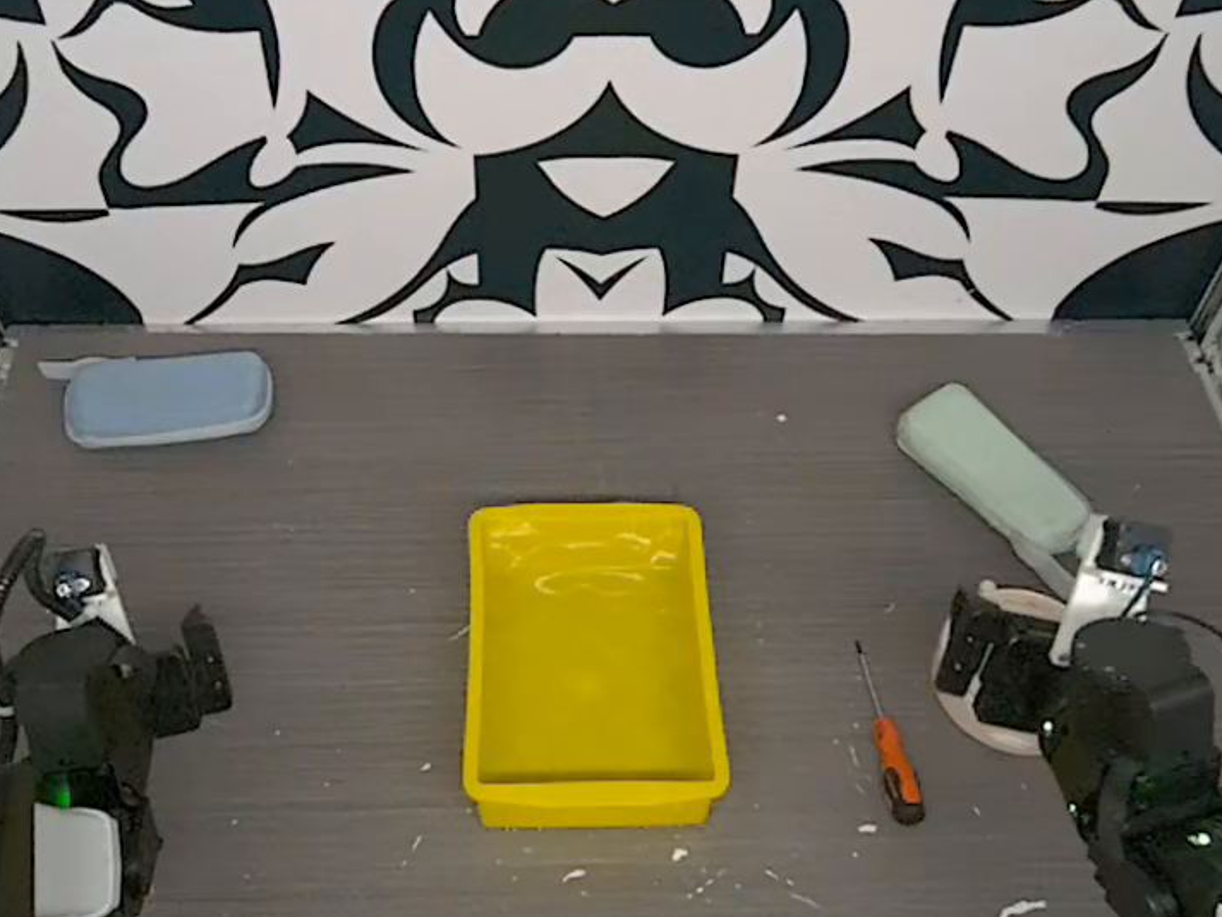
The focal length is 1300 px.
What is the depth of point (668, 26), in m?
1.043
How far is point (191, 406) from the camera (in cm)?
115.0
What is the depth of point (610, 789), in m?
0.867
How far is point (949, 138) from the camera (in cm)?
112.8
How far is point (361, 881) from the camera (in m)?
0.907
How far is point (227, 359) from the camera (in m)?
1.176
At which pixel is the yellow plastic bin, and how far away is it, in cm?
(592, 692), 100.4 cm
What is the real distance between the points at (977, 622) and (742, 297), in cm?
54.3
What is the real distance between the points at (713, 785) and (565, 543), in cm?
26.2
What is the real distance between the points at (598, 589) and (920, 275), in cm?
46.3
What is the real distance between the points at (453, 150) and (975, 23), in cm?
44.1
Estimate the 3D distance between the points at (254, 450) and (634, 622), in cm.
37.0
